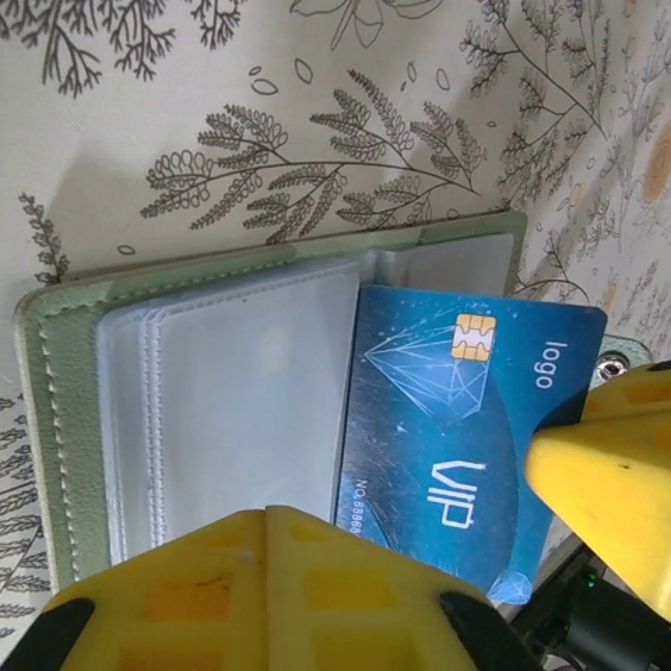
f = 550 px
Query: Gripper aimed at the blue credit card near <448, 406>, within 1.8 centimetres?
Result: No.
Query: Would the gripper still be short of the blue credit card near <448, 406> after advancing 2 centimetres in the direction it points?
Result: Yes.
